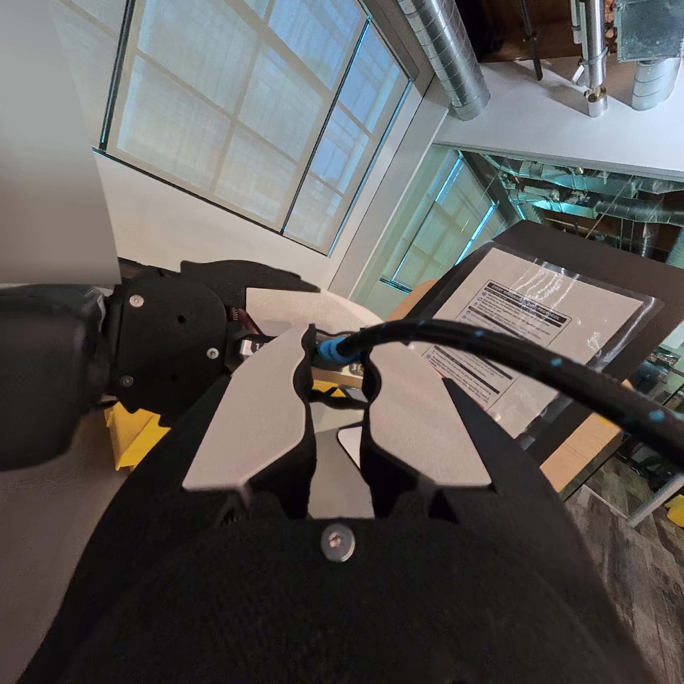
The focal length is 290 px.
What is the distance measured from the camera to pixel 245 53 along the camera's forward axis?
7.314ft

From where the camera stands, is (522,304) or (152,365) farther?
(522,304)

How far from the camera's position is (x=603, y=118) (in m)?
2.197

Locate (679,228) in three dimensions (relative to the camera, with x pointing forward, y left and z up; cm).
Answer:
(345.4, -406.7, 136.2)

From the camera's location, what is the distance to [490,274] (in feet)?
1.524

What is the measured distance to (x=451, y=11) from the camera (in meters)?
2.160

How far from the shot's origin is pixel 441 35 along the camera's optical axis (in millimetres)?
2245

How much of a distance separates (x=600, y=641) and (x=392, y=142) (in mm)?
4032

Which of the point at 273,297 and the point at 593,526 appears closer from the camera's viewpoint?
the point at 273,297

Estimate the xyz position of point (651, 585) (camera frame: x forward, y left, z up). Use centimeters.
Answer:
(198.6, -214.1, -168.2)

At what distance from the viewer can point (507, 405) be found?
1.270ft

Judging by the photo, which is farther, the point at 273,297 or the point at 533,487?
the point at 273,297

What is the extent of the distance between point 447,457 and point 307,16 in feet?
11.507

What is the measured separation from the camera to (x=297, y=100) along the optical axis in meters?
2.597

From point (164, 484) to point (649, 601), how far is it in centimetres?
308.9

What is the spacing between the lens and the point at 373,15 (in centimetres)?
252.1

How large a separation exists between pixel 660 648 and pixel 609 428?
232.5 cm

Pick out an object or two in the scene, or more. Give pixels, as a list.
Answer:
- black braided cable [518,355]
